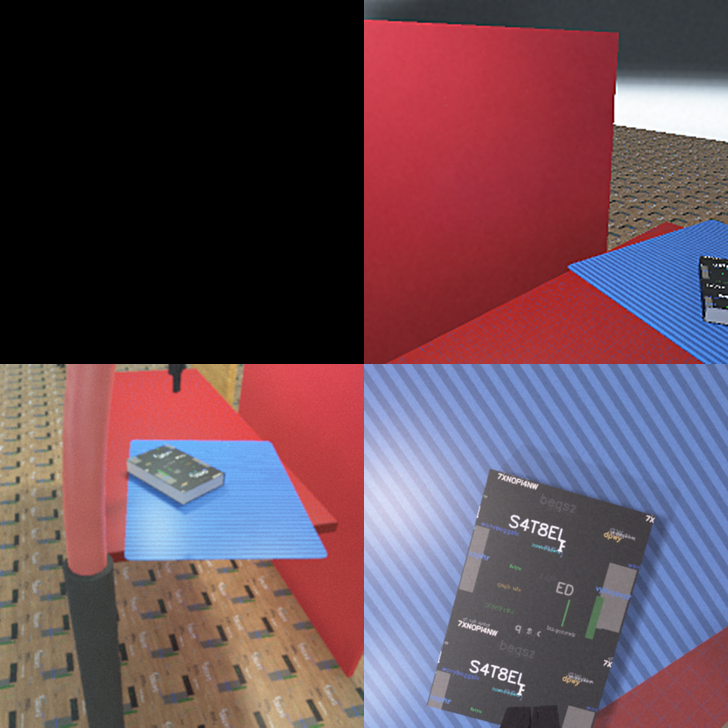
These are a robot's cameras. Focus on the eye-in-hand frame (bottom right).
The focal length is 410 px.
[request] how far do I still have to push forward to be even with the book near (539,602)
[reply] 18.0 cm
